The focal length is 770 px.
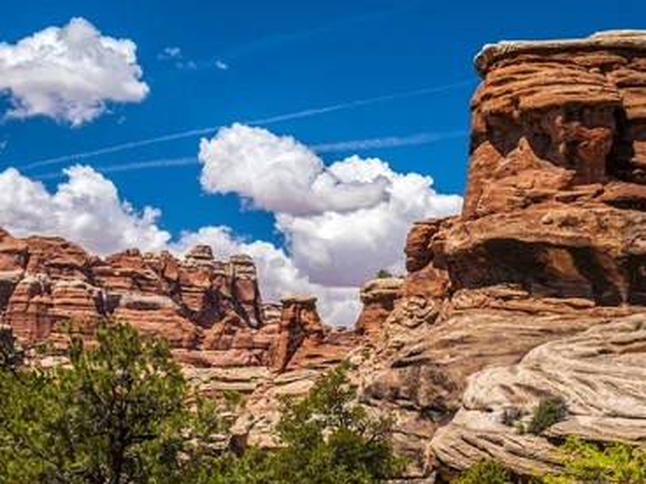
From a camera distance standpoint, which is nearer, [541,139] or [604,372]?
[604,372]

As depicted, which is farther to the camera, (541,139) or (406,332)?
(406,332)

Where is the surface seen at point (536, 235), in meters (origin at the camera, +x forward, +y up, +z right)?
(37.96, 0.31, 10.74)

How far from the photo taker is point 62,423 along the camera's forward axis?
11.0 metres

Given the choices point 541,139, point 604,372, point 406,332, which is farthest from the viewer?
point 406,332

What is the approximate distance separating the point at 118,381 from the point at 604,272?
101 ft

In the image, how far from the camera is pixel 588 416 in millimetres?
23247

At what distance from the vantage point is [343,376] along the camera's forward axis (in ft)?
123

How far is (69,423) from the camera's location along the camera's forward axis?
1097 centimetres

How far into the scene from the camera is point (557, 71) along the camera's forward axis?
4127cm

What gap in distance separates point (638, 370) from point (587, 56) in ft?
77.2

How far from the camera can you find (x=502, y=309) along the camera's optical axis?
126ft

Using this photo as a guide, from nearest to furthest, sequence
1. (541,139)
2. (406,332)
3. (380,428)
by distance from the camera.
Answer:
(380,428)
(541,139)
(406,332)

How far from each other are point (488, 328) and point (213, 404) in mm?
26927

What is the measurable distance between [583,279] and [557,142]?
7401mm

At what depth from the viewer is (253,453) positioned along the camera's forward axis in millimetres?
11813

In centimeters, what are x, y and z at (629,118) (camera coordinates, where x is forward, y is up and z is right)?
(4107, 677, 1673)

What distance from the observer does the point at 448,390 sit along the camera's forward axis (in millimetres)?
35095

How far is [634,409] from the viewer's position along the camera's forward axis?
74.5ft

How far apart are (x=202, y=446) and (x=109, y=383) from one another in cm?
174

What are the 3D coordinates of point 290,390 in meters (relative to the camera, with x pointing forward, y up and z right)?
(78.34, -15.18, -3.27)

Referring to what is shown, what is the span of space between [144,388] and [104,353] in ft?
2.49

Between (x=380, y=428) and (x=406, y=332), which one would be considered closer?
(x=380, y=428)
